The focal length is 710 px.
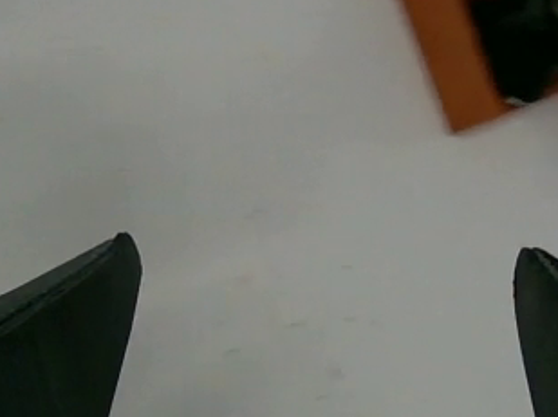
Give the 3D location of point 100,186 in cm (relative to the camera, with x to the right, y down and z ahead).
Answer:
(-8.6, -1.1, 35.5)

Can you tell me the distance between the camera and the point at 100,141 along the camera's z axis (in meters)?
0.360

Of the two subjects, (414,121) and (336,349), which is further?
(414,121)

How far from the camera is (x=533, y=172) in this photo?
0.561 metres

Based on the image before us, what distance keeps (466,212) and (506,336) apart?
95 millimetres

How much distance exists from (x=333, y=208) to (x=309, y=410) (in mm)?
119

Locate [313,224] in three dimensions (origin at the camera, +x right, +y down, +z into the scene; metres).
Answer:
(0.021, 0.009, 0.424)

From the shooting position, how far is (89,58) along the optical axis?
36.5 cm

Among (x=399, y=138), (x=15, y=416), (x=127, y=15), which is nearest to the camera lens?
(x=15, y=416)

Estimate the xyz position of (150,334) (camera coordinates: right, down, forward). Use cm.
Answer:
(-6.1, 6.1, 35.5)

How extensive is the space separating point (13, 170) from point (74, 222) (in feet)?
0.118

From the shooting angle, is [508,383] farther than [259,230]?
Yes

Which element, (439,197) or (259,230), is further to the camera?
(439,197)

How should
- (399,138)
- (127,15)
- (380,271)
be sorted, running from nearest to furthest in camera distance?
(127,15), (380,271), (399,138)

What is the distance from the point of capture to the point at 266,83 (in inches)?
16.69

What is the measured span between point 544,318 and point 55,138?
10.85 inches

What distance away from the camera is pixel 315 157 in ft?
1.423

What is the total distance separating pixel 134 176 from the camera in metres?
0.366

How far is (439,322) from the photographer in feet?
1.532

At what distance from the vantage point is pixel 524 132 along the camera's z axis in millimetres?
563

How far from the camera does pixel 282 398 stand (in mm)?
389

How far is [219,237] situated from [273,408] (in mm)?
96
